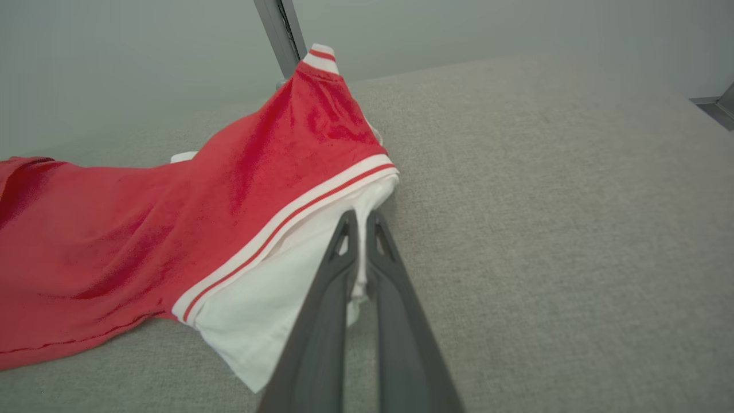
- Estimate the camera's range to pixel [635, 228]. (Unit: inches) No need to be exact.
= 6
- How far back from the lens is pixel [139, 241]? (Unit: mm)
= 161
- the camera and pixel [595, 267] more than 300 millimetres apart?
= no
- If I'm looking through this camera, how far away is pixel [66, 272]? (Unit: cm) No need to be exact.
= 17
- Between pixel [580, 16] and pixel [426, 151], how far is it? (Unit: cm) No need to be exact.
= 54
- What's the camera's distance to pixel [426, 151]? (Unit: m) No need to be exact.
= 0.22
